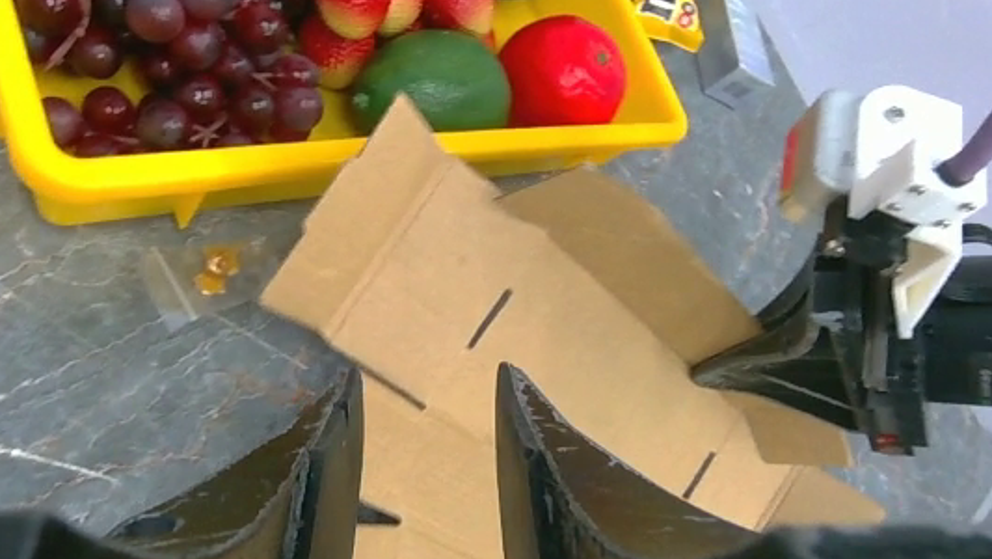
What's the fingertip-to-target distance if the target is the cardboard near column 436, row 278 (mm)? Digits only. 145
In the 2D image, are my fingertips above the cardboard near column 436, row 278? no
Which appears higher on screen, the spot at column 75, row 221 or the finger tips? the spot at column 75, row 221
